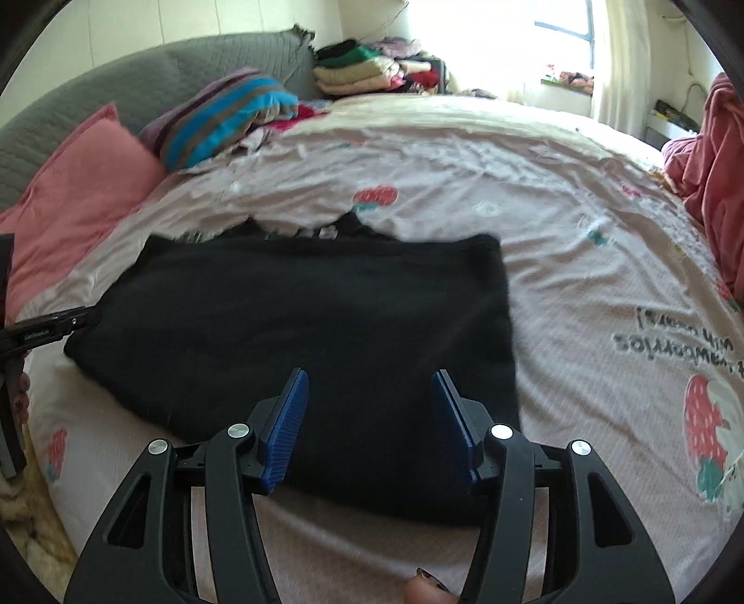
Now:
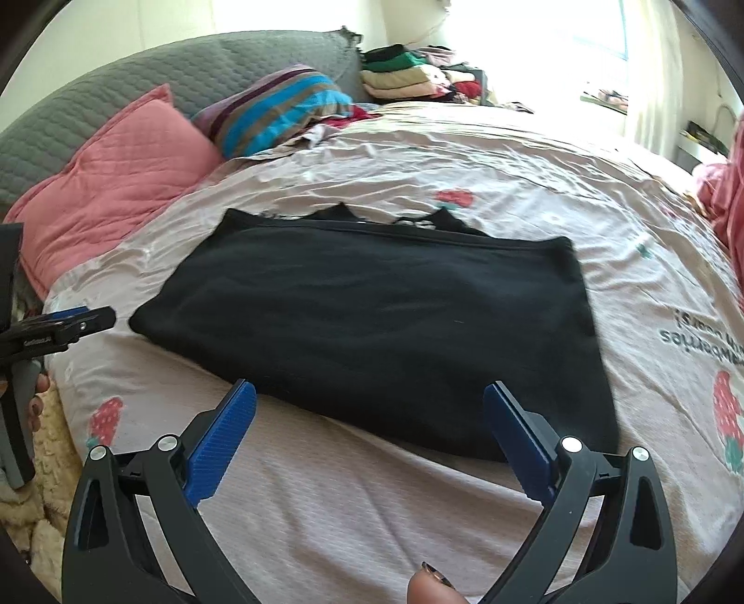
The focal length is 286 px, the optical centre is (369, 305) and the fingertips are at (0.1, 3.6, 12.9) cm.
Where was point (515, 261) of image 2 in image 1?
[421, 270]
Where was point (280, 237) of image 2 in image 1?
[187, 261]
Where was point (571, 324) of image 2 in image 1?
[477, 347]
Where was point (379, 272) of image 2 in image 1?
[267, 296]
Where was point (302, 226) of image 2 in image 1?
[208, 247]
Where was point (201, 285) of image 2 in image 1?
[118, 320]
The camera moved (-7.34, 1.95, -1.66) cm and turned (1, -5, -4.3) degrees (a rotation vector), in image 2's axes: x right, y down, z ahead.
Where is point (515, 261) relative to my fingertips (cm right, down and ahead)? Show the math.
In image 1: (421, 270)
Lens distortion: too large to triangulate
Estimated depth ≈ 24.0 cm
Right of the camera ≈ 13.6 cm
Down from the camera ≈ -4.1 cm
From the fingertips = (right, down, depth) - fingertips = (13.6, -4.1, 24.0) - (0.1, 3.6, 12.9) = (13.5, -7.7, 11.1) cm
Between the fingers? no
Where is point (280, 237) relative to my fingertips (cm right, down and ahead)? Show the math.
In image 1: (187, 261)
Lens distortion: too large to triangulate
Estimated depth ≈ 30.6 cm
Right of the camera ≈ -10.1 cm
Down from the camera ≈ -7.7 cm
From the fingertips = (right, down, depth) - fingertips = (-10.1, -7.7, 30.6) - (0.1, 3.6, 12.9) = (-10.2, -11.3, 17.7) cm
Between the fingers? no
